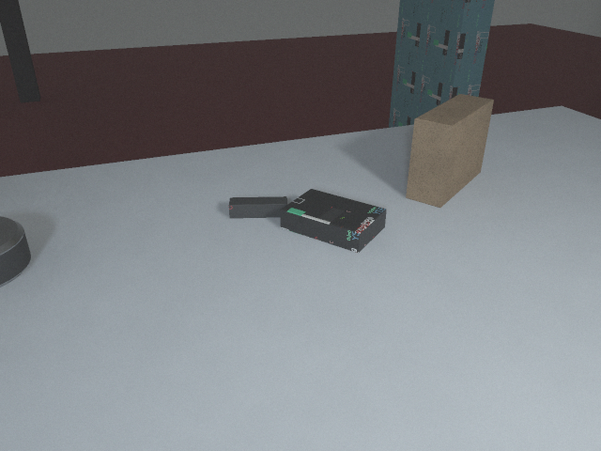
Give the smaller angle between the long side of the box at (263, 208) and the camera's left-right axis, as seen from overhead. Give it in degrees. 3 deg
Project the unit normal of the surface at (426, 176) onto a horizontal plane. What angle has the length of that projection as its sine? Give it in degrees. 90 deg
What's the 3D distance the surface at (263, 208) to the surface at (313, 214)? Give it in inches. 2.4 in
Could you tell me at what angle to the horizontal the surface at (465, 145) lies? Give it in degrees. 90 deg
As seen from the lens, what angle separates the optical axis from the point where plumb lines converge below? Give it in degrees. 61 deg
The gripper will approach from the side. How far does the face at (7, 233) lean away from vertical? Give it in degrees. 89 deg
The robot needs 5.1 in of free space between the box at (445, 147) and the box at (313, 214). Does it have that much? no
